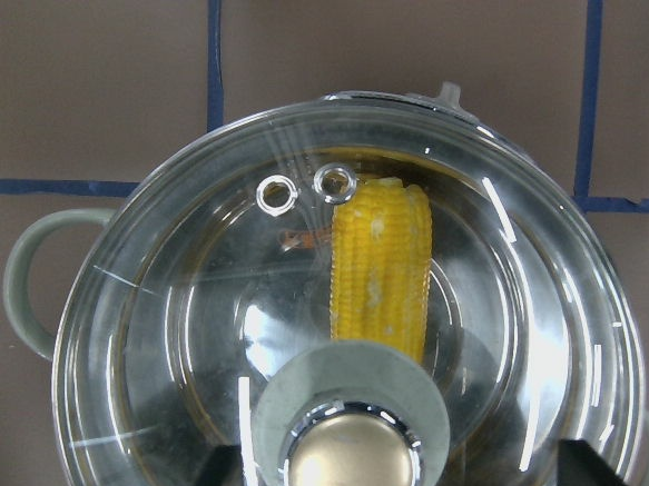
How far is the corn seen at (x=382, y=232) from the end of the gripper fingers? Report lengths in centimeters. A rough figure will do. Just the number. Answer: 11
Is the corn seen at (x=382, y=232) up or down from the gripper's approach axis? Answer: up
